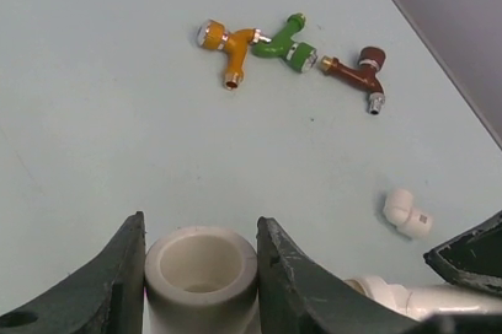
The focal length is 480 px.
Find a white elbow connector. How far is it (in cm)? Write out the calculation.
Pixel: (414, 222)
Edges: (387, 194), (426, 233)
Span in the image = sqrt((426 - 387)**2 + (233 - 194)**2) = 55 px
Physical span ~ 6.6 cm
Depth = focal length * physical span / span in the image = 480 * 6.6 / 55 = 57.6 cm
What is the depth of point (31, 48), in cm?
62.2
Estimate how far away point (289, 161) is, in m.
0.641
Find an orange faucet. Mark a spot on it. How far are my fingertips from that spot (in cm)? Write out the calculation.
Where the fingertips would meet: pixel (206, 227), depth ~ 14.9 cm
Orange faucet: pixel (214, 37), depth ~ 66.2 cm
Forward = object depth - fingertip depth = 66.2 - 14.9 = 51.3 cm
Right of the fingertips ~ 0.5 cm
Down from the fingertips ~ -20.2 cm
Total distance = sqrt(forward**2 + right**2 + down**2) = sqrt(51.3**2 + 0.5**2 + (-20.2)**2) = 55.1 cm
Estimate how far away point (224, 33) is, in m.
0.667
